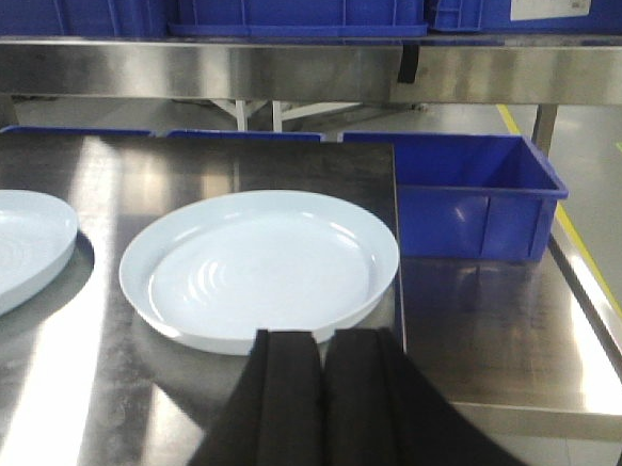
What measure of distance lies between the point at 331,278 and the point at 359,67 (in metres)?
0.283

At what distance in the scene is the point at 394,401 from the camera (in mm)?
90

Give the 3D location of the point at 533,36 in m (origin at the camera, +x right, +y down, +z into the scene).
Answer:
(0.273, -0.240, 0.643)

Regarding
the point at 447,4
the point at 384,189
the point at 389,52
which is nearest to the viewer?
the point at 384,189

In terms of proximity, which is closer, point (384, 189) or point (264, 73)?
point (384, 189)

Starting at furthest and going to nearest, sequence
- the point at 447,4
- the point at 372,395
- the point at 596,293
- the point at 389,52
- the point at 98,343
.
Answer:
1. the point at 596,293
2. the point at 447,4
3. the point at 389,52
4. the point at 98,343
5. the point at 372,395

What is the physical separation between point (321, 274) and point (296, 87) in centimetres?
27.9

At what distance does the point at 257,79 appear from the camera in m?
0.569

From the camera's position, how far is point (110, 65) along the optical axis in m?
0.582

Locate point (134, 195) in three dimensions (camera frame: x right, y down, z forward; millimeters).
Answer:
(-159, -34, 483)

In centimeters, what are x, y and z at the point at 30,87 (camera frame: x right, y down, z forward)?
(-31.7, -16.4, 60.6)

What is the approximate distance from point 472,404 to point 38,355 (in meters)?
0.600

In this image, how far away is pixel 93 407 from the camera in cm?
26.7

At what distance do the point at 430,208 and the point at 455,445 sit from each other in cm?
96.3

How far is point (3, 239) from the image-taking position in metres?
0.411

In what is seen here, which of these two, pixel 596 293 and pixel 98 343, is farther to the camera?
pixel 596 293

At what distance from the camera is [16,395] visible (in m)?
0.275

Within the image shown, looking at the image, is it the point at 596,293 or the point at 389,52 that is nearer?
the point at 389,52

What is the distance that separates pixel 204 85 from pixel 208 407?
0.405 meters

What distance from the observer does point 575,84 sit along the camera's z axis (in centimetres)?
53.5

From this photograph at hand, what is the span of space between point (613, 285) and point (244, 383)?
185.1 cm

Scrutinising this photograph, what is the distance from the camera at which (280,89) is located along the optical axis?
57.2 cm

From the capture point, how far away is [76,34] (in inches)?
25.28
